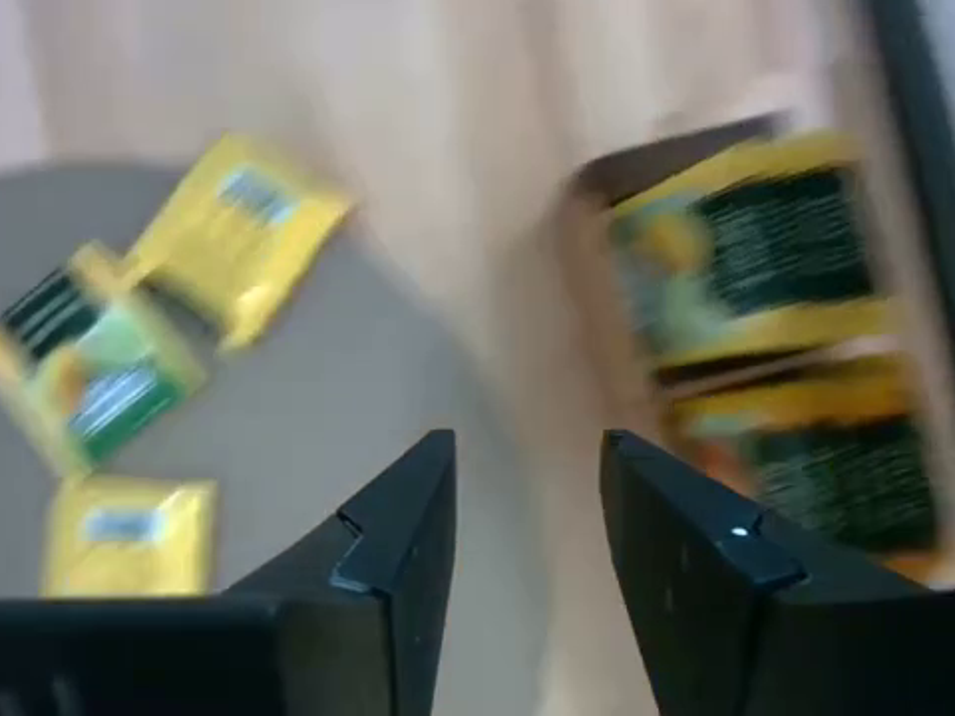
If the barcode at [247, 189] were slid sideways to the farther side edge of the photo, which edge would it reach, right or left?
right
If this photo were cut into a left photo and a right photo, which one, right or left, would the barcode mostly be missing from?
right
